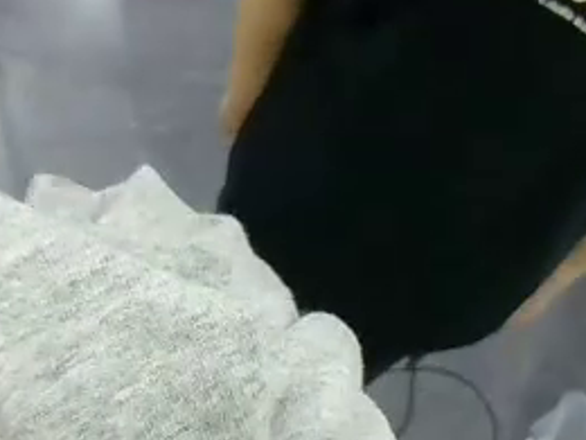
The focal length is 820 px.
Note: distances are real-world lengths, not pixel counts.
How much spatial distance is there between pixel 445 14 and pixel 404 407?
1.279 meters

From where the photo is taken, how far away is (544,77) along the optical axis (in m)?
0.557

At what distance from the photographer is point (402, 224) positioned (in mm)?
743

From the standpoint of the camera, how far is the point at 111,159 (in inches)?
71.17

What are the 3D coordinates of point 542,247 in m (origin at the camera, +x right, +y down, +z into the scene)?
(0.219, 0.020, 0.703)

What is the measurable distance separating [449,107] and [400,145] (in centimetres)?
6.9

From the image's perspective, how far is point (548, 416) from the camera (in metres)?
1.680

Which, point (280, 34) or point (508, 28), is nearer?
point (508, 28)

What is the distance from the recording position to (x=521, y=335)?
6.136ft

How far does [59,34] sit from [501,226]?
1.524m

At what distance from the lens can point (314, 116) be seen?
724mm

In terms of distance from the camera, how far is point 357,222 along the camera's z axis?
2.535ft

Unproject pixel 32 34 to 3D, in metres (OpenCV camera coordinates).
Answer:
(-0.631, -0.466, 1.920)

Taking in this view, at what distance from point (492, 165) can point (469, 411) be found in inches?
48.23

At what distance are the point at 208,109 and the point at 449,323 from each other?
1.187m

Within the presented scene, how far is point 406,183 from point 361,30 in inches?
5.59

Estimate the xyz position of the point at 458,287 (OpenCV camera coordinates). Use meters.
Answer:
(0.162, 0.064, 0.789)

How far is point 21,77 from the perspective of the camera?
1.854 metres

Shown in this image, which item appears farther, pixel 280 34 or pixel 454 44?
pixel 280 34

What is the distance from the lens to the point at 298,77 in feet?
2.376
